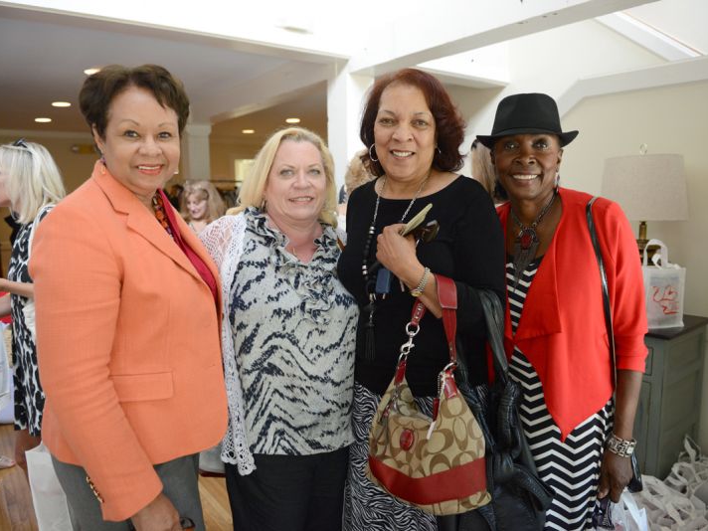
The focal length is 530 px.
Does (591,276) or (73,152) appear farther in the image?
(73,152)

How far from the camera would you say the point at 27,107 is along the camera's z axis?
23.8ft

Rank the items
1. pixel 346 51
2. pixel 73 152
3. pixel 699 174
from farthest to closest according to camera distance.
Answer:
pixel 73 152, pixel 346 51, pixel 699 174

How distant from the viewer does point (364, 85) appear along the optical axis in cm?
441

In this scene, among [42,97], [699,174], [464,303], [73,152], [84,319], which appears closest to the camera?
[84,319]

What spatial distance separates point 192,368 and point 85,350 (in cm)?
24

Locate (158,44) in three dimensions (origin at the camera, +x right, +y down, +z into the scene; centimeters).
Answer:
(-161, -183, 441)

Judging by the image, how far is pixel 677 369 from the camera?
9.16ft

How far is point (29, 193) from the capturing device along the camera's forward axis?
237 centimetres

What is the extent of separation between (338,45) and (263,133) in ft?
22.5

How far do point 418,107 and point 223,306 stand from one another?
739 mm

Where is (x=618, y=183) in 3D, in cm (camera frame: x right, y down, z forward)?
(148, -46, 295)

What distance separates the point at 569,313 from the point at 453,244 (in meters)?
0.35

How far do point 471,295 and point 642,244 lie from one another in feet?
7.07

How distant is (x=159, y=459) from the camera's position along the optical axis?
115cm

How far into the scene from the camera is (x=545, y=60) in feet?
14.4

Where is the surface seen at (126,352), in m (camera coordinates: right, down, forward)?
(-0.46, 0.18, 1.09)

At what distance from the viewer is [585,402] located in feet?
4.47

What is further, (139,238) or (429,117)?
(429,117)

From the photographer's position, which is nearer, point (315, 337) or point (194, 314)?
point (194, 314)

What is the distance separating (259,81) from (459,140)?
4689mm

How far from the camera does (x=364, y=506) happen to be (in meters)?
1.53

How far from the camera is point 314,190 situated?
62.2 inches
